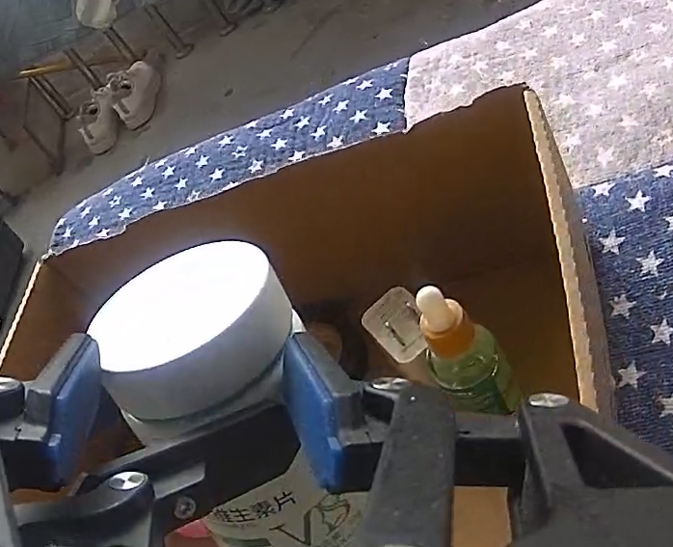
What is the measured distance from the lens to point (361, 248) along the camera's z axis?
0.399 m

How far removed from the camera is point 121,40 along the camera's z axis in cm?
197.6

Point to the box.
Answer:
[552, 172]

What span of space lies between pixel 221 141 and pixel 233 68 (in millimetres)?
1253

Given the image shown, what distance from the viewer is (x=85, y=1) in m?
1.804

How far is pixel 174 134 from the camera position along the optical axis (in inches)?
68.84

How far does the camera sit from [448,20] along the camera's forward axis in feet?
4.881

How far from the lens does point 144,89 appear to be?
6.115 ft

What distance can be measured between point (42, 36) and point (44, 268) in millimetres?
1728

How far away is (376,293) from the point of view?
0.426 metres

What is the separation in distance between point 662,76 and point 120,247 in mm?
361

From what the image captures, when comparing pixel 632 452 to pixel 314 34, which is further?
pixel 314 34

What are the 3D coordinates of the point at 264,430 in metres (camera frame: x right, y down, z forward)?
(-0.013, 0.031, 0.140)

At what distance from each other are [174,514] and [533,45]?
47.4 cm

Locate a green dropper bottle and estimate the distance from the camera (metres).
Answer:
(461, 355), 0.305 metres

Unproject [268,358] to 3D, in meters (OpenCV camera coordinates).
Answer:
(-0.013, 0.017, 0.145)

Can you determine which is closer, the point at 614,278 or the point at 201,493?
the point at 201,493

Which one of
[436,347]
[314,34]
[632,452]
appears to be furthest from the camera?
[314,34]

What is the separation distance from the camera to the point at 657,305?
34.5 cm
